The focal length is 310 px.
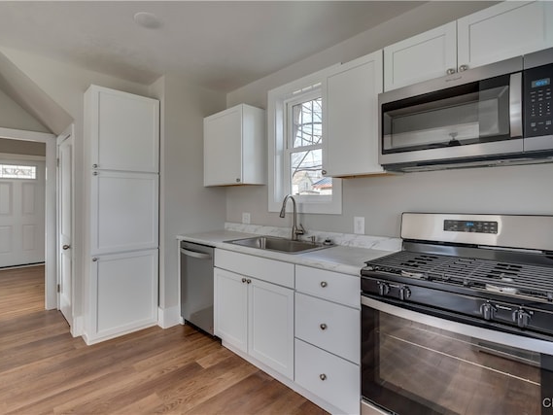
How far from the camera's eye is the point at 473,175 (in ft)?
5.77

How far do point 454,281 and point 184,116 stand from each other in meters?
2.75

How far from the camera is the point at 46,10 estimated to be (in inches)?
76.6

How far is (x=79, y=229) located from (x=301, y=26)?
251 cm

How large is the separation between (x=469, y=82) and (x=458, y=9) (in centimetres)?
73

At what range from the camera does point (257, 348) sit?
2187 millimetres

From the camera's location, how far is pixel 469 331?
3.96 ft

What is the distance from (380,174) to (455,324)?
40.3 inches

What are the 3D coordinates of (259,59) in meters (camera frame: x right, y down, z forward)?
(-0.15, -1.29, 2.68)

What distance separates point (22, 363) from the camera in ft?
7.47

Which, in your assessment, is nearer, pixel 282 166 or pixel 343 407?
pixel 343 407

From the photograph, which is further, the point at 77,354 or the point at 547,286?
the point at 77,354

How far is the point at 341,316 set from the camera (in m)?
1.66

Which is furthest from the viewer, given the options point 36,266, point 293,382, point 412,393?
point 36,266

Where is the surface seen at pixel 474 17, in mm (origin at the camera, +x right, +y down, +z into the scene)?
(948, -907, 1489)

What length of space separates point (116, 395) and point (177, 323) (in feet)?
3.59

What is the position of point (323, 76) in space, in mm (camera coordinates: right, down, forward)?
(337, -950, 2235)

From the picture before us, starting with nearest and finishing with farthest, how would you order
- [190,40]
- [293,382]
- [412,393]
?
[412,393] < [293,382] < [190,40]

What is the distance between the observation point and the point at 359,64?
191 centimetres

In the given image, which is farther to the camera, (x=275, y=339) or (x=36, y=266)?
(x=36, y=266)

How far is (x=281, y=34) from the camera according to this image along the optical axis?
2.27 m

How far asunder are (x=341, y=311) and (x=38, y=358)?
94.1 inches

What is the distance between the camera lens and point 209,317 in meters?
2.63
